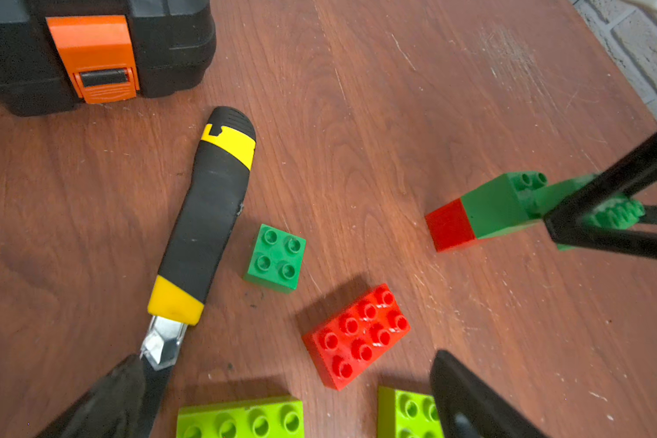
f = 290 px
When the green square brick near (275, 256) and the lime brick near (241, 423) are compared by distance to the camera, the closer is the lime brick.
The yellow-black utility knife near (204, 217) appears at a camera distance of 7 inches.
